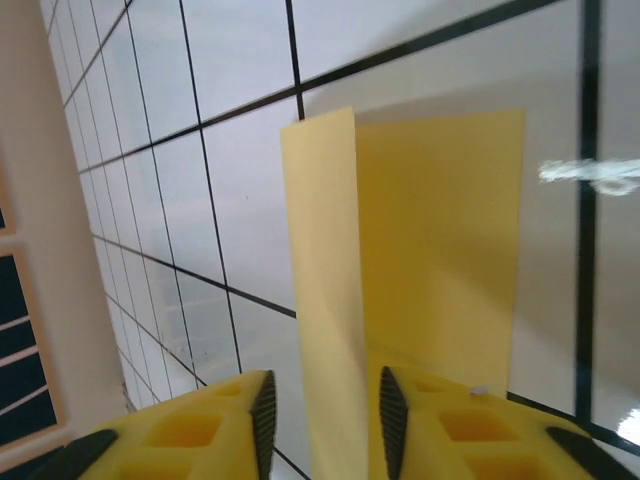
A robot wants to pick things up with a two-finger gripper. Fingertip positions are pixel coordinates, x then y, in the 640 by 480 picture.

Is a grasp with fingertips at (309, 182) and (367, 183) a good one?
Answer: No

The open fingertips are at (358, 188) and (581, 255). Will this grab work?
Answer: No

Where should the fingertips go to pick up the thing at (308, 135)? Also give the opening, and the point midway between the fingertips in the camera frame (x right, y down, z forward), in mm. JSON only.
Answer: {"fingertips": [[282, 232], [414, 288]], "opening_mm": 73, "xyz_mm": [6, 4, 150]}

